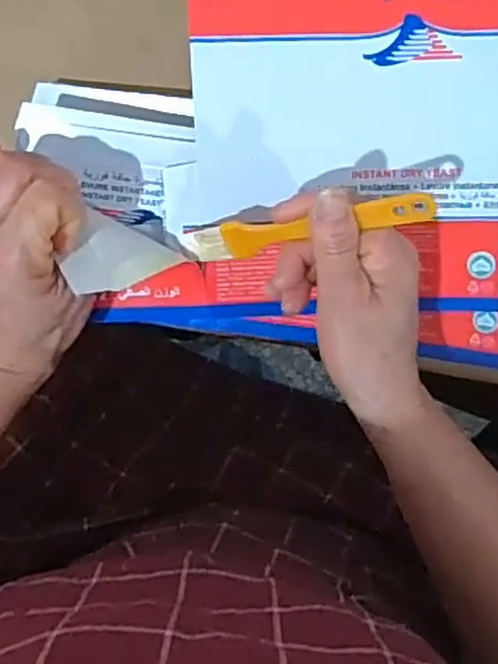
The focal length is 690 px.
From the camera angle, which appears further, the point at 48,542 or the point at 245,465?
the point at 245,465

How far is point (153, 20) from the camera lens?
40.8 centimetres

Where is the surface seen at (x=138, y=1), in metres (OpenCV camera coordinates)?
(-0.069, -0.204, 0.406)

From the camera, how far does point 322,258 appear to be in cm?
32.1

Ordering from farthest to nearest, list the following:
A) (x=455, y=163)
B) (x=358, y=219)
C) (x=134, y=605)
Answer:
1. (x=455, y=163)
2. (x=358, y=219)
3. (x=134, y=605)

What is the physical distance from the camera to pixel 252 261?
38.6 cm

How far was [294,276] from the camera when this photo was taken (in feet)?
1.133

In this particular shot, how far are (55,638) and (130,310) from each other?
186 mm

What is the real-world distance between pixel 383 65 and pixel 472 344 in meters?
0.168

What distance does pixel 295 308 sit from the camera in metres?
0.353

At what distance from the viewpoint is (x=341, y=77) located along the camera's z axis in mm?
350

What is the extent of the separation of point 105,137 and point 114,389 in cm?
21.3

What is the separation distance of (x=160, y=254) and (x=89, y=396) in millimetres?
182

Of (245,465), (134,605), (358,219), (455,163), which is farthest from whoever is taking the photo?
(245,465)

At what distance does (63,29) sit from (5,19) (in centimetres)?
3.4

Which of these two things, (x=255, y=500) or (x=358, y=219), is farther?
(x=255, y=500)

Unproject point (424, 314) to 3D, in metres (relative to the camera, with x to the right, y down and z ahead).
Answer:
(0.104, -0.011, 0.402)

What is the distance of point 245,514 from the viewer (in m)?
0.470

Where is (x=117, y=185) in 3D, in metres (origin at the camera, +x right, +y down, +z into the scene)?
(-0.072, -0.082, 0.380)

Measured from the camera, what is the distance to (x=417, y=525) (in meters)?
0.372

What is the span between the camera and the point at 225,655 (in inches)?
9.58

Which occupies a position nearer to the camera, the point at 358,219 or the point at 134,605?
the point at 134,605

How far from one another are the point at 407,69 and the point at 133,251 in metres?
0.173
